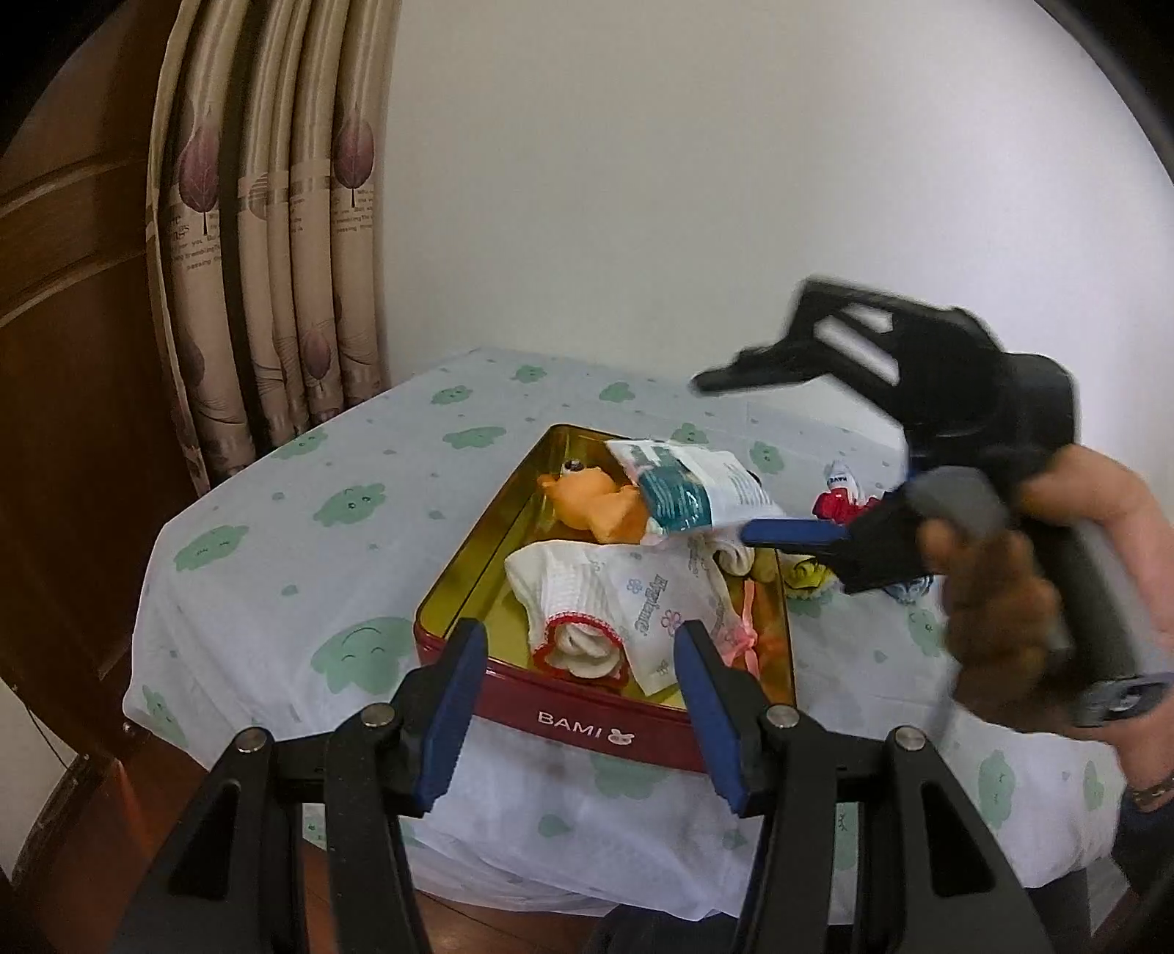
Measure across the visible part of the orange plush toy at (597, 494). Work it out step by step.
Physical size ≈ 4.5 cm
Edge pixels: (579, 531), (608, 473)
Apparent size = √((608 − 579)² + (531 − 473)²) = 65 px
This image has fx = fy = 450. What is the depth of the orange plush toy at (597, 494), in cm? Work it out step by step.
Distance = focal length × physical size / apparent size = 450 × 4.5 / 65 = 31.2 cm
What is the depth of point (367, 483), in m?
0.350
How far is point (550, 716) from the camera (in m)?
0.183
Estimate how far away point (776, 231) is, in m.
0.477
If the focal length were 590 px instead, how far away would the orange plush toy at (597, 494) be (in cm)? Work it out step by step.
Distance = focal length × physical size / apparent size = 590 × 4.5 / 65 = 40.8 cm
